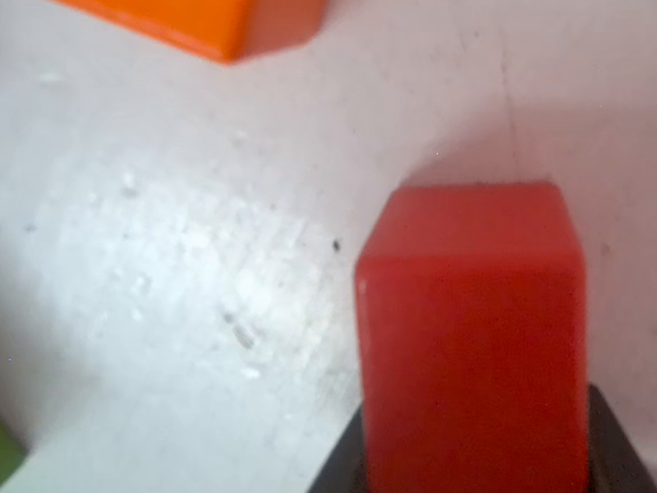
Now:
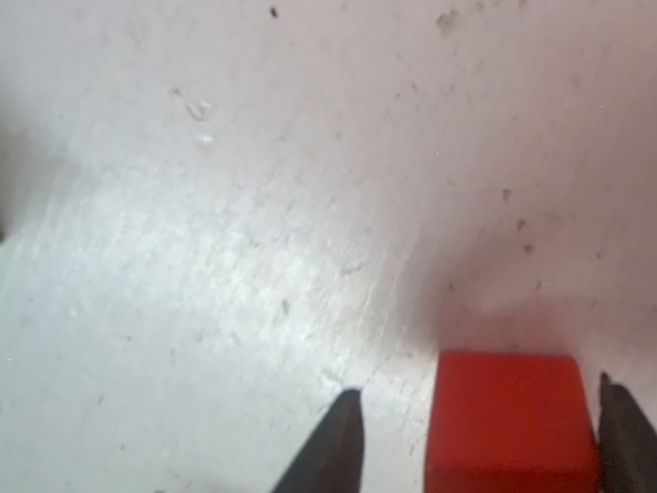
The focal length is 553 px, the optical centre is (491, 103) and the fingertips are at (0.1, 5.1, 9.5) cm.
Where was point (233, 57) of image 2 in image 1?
[289, 287]
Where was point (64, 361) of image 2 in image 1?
out of view
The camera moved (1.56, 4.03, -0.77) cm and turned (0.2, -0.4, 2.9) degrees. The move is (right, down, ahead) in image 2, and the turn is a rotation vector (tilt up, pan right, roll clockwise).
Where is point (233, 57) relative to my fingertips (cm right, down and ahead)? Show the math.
Match in image 1: (289, 287)
Lens distortion: small
Without the rotation = (289, 287) rotated by (-0.2, 0.4, -2.9) degrees = (303, 299)
Parallax in y = 299 − 57 = 242 px
Pixels from centre = 299 − 103 = 196 px
Depth = (focal length × move down − pixels from centre × move ahead) ÷ parallax = (553 × 4.03 − 196 × (-0.77)) ÷ 242 = (2228.59 − (-150.92)) ÷ 242 = 2379.51 ÷ 242 = 9.8 cm
Right of the camera = (x − centre x) × depth ÷ focal length = (233 − 491) × 9.8 ÷ 553 = -4.6 cm
Down from the camera = (y − centre y) × depth ÷ focal length = (57 − 103) × 9.8 ÷ 553 = -0.8 cm
Offset = (right, down, depth) − fingertips = (-4.6, -0.8, 9.8) − (0.1, 5.1, 9.5) = (-4.7, -5.9, 0.3) cm
Between the fingers? no
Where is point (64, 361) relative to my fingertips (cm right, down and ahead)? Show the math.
Match in image 1: out of view, so can't triangulate
Estimated depth ≈ 11.6 cm
Right of the camera ≈ -9.0 cm
Down from the camera ≈ 5.1 cm
Offset = (right, down, depth) − fingertips = (-9.0, 5.1, 11.6) − (0.1, 5.1, 9.5) = (-9.1, 0.0, 2.1) cm
Between the fingers? no
